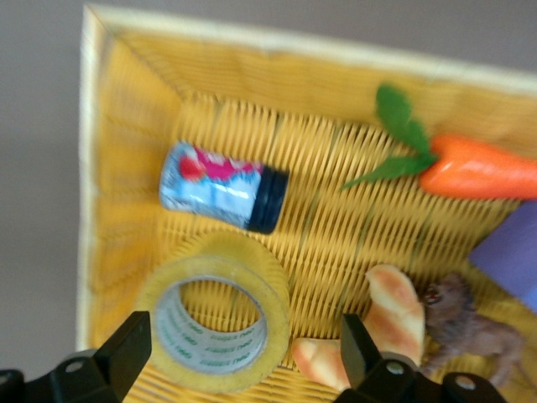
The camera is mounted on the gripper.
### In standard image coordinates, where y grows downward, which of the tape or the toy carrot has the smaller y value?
the toy carrot

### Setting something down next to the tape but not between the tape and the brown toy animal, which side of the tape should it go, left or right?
left

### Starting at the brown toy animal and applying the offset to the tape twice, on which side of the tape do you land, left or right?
left

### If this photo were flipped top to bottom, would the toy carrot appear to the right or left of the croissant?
right

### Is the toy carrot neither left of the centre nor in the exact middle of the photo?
yes

